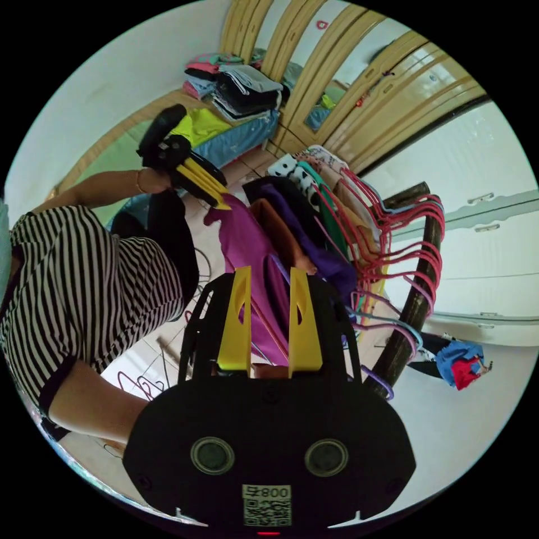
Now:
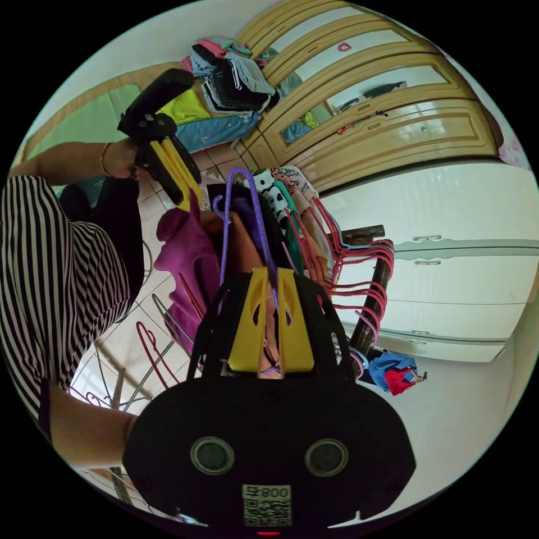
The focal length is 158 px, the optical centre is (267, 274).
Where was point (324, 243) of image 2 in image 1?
[365, 213]
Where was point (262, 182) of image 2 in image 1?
[285, 165]
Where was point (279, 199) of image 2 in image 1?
[304, 176]
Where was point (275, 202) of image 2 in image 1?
[302, 181]
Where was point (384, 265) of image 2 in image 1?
[434, 221]
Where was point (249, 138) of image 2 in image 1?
[276, 136]
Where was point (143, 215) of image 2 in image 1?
[194, 228]
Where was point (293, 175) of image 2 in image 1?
[317, 153]
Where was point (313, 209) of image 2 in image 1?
[345, 180]
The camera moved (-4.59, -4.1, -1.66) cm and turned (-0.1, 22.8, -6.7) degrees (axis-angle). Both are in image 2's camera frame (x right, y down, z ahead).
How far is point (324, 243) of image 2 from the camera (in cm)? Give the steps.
Same point in image 1: (365, 213)
Lens distortion: too large to triangulate
Estimated depth ≈ 40.8 cm
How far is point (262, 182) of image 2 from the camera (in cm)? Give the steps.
Same point in image 1: (285, 165)
Lens distortion: too large to triangulate
Estimated depth ≈ 33.7 cm
